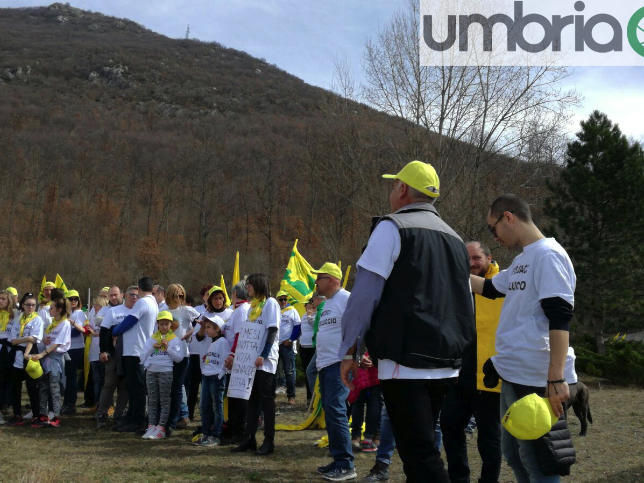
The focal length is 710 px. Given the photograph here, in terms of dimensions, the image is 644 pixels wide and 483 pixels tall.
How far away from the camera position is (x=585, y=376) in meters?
16.5

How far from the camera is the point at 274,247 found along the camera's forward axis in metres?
54.4

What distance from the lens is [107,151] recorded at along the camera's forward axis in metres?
69.7

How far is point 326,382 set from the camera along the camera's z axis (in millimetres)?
6826

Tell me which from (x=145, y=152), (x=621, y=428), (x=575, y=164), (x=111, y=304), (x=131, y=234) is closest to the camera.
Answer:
(x=621, y=428)

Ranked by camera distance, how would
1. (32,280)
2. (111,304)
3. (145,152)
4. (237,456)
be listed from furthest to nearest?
(145,152)
(32,280)
(111,304)
(237,456)

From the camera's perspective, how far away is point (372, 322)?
369cm

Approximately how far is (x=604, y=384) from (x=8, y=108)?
253 feet

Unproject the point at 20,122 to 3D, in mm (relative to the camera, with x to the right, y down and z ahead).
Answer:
(-32151, -12663, 74532)

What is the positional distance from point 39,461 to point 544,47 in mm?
15229

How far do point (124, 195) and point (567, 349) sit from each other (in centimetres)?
6025

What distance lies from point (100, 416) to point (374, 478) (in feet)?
16.5

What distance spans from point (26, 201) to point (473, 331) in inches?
2350

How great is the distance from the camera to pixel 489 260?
5.70 meters

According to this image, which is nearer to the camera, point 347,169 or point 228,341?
point 228,341

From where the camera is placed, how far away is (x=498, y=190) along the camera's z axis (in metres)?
19.1

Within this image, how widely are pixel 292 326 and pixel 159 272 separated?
37.1m

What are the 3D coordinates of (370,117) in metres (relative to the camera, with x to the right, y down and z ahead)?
(1.36, -3.49, 20.00)

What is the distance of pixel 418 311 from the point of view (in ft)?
11.7

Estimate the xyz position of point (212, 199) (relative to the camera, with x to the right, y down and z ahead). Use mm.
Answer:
(-9297, -3594, 59989)

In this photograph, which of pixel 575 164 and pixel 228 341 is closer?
pixel 228 341

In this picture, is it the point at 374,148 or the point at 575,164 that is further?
the point at 575,164

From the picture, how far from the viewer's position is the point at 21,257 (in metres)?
45.3
